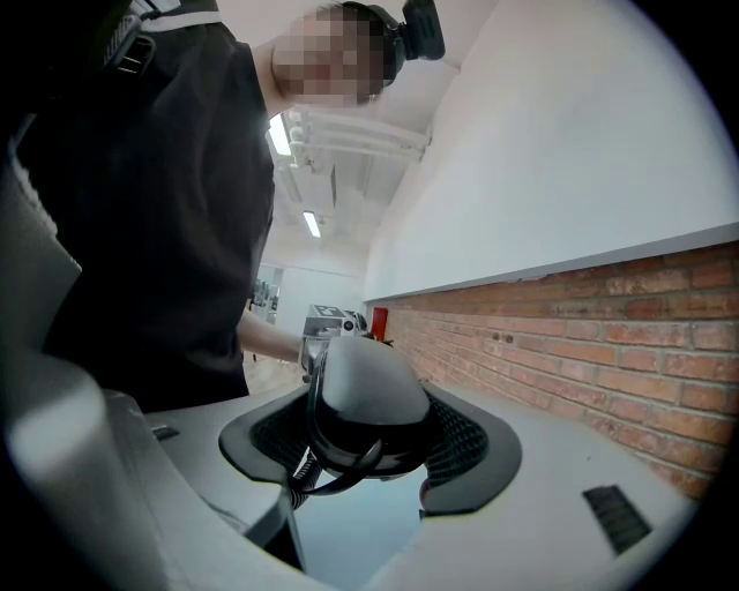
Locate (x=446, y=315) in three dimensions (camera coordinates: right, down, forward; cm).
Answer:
(46.3, 12.4, 102.6)

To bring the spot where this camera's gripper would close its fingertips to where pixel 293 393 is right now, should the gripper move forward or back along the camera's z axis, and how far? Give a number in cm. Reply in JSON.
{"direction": "back", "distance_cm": 2.1}

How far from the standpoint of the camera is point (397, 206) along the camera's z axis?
214.4cm

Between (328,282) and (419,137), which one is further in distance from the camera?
(328,282)

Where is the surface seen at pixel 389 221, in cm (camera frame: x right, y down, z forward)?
(28.0, -112.2, 251.0)

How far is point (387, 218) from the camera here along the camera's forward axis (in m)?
2.708

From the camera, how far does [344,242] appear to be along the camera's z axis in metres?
4.339

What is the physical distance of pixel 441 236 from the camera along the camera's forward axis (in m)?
0.942

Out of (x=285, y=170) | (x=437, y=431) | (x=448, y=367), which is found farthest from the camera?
(x=285, y=170)

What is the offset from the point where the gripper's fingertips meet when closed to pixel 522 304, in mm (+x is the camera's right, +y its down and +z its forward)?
(555, -22, 412)

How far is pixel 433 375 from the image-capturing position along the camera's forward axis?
1.033 metres

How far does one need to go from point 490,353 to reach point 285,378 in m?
2.699

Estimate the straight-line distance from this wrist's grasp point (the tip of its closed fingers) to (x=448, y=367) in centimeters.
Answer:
98.2

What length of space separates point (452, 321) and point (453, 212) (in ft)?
1.976

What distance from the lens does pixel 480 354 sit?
690 mm

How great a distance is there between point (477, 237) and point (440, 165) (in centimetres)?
76.6

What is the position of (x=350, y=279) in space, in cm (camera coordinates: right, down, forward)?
(-51.6, -39.2, 434.9)

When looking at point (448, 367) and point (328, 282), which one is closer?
point (448, 367)

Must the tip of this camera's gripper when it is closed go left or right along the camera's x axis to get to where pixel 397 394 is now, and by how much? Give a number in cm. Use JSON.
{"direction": "right", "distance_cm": 2.1}

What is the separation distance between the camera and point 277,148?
1.474 m

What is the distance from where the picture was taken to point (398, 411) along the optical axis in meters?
0.077

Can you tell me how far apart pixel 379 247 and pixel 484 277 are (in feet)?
8.431

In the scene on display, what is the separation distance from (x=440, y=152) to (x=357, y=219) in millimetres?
2632

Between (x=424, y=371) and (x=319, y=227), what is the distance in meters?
3.666

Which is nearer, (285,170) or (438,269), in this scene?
(438,269)

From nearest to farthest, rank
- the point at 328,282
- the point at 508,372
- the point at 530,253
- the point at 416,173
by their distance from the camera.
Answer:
the point at 530,253, the point at 508,372, the point at 416,173, the point at 328,282

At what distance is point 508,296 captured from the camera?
58.8 centimetres
